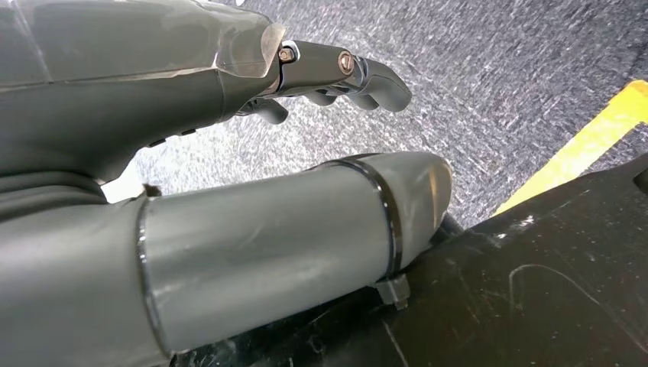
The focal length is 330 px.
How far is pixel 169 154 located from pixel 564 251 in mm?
1365

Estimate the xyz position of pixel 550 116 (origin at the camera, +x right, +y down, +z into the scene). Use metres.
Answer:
(0.346, -0.108, 0.502)

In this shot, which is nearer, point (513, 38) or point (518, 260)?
point (518, 260)

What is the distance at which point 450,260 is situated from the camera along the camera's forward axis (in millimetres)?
71

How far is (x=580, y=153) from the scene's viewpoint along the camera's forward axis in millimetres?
475

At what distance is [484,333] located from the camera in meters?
0.061

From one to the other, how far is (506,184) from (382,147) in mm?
247

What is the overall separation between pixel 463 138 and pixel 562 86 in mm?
160

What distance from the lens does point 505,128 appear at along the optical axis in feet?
1.774

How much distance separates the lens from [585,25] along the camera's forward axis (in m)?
0.488

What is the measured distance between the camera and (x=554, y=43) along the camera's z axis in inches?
20.03

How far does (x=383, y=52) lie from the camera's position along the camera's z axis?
0.708 metres

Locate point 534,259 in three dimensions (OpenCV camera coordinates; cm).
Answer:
(4.8, 1.7, 7.5)

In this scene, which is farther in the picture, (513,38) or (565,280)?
(513,38)

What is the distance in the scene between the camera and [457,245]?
0.076 m

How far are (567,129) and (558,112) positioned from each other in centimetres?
3.1

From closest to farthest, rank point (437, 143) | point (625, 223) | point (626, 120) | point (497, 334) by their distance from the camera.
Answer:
point (497, 334) → point (625, 223) → point (626, 120) → point (437, 143)

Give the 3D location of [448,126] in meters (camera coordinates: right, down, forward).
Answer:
(0.226, -0.110, 0.602)

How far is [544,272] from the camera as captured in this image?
73 millimetres

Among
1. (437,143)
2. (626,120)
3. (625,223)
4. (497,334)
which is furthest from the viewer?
(437,143)

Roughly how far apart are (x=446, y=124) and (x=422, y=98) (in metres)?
0.076

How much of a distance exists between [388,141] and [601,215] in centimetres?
59.8

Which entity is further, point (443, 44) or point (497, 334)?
point (443, 44)
